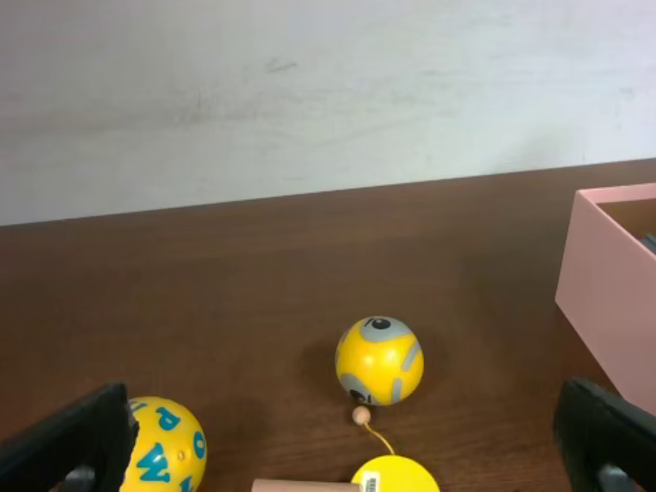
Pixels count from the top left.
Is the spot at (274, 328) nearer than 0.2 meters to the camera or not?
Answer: no
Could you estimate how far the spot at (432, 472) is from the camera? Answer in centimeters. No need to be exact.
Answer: approx. 25 centimeters
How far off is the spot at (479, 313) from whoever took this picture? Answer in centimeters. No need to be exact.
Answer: approx. 37 centimeters
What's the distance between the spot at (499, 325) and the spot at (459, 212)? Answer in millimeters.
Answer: approx. 204 millimeters
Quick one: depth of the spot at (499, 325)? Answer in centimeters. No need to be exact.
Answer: approx. 35 centimeters
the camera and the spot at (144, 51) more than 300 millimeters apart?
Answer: yes
